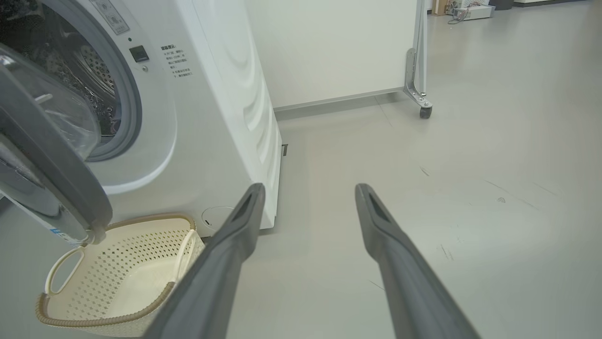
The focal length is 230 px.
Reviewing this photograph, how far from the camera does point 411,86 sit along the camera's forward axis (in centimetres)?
94.4

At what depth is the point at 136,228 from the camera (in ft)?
1.72

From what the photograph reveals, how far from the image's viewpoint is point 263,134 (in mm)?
640

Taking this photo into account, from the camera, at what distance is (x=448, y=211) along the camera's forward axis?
0.55m

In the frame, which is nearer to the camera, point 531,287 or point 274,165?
point 531,287

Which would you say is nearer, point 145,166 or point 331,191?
point 145,166

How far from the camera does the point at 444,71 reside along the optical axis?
1.16 meters

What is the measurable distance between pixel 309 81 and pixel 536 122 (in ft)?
2.60

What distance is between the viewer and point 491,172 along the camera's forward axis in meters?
0.61

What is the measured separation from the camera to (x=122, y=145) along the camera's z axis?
432mm

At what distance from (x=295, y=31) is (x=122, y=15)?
25.63 inches

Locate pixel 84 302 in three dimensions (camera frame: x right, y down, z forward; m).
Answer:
(-0.451, 0.235, 0.465)

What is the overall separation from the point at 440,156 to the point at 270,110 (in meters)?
0.56

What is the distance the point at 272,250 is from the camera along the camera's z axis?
0.57 meters

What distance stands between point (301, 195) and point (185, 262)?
369 millimetres

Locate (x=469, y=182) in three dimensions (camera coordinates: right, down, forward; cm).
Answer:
(44.2, -1.7, 60.1)

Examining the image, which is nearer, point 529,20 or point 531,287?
point 531,287
